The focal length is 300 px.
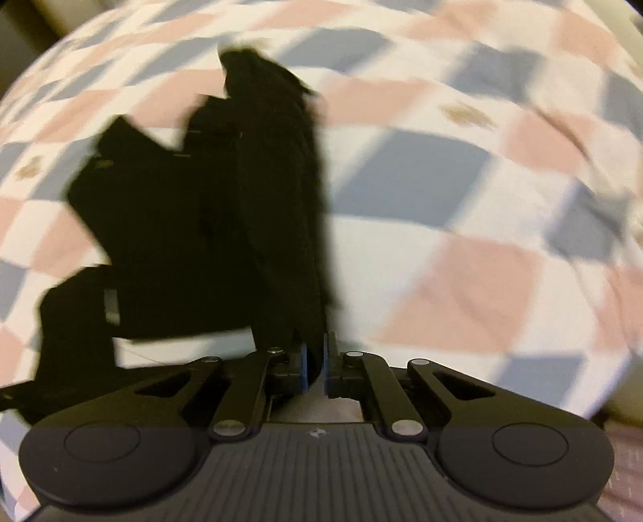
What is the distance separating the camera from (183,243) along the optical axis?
268 mm

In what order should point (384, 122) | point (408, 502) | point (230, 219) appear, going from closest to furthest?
point (408, 502) → point (230, 219) → point (384, 122)

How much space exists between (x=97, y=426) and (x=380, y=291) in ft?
0.85

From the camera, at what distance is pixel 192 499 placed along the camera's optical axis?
3.5 centimetres

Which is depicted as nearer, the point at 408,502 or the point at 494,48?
the point at 408,502

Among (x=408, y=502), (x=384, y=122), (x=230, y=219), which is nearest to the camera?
(x=408, y=502)

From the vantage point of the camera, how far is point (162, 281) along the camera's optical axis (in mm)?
260

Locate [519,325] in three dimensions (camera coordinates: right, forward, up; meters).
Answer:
(0.213, 0.260, -0.056)

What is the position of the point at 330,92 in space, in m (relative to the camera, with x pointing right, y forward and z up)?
(0.018, 0.344, 0.237)

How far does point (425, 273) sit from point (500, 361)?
0.12 metres

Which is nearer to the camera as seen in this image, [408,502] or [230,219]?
[408,502]

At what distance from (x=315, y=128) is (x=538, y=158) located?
0.923ft

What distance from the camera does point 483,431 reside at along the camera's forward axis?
0.168 ft

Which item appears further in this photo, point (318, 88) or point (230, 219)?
point (318, 88)

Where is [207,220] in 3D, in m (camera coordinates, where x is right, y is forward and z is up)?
(-0.104, 0.270, 0.050)

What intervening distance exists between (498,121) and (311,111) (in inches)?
9.68

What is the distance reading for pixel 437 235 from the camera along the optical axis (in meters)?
0.29

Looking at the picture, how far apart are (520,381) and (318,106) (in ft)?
1.29

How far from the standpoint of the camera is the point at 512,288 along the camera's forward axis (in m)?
0.27

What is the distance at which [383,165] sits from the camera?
307 mm

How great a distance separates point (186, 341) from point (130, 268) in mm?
114

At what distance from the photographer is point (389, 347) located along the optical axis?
0.876ft

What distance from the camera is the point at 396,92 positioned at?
33.7 cm
